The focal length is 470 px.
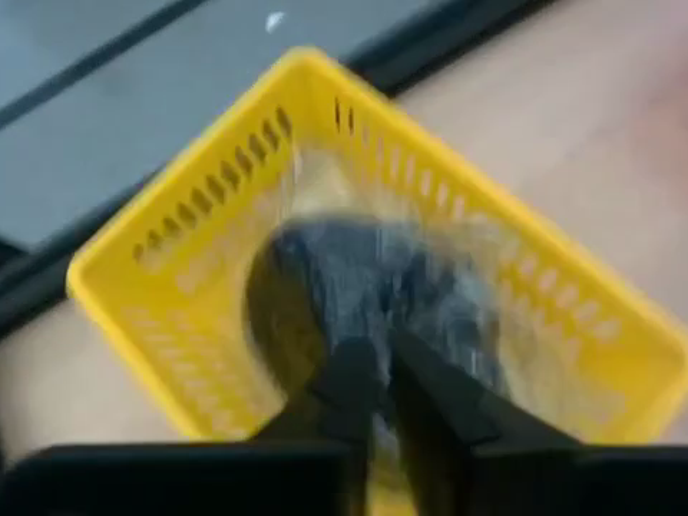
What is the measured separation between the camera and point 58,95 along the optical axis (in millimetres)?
1134

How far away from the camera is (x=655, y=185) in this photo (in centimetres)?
18.4

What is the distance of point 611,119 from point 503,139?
0.044m

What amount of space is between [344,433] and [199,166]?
0.119m

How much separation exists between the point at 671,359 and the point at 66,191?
1.196 meters

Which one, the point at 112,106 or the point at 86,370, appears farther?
the point at 112,106

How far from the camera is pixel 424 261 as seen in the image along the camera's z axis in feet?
0.430

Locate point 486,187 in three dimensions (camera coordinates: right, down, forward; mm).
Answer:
(41, -20, 135)

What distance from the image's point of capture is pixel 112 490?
3.6 cm

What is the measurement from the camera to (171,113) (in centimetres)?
107.6

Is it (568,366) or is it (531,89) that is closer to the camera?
(568,366)

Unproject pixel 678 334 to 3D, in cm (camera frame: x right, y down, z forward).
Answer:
(8.4, 1.9, 11.7)

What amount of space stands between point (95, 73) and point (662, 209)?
50.03 inches

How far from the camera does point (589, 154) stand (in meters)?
0.191

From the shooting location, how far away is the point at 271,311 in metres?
0.144

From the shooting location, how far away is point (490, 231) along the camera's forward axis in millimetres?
142

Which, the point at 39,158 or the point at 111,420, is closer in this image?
the point at 111,420
